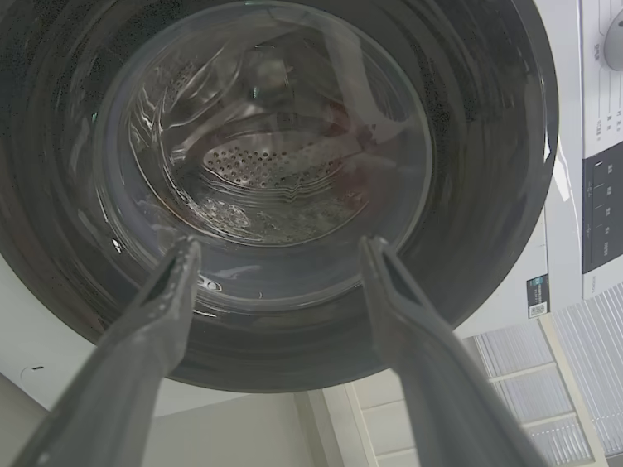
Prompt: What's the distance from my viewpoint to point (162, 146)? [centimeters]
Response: 42.2 centimeters

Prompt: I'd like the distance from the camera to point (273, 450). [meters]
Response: 1.260 meters

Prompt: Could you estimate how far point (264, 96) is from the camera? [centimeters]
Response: 40.2 centimeters

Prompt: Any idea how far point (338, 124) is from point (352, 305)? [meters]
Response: 0.195 meters

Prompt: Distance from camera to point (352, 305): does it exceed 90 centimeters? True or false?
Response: false

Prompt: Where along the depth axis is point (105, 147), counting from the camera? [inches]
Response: 14.9 inches

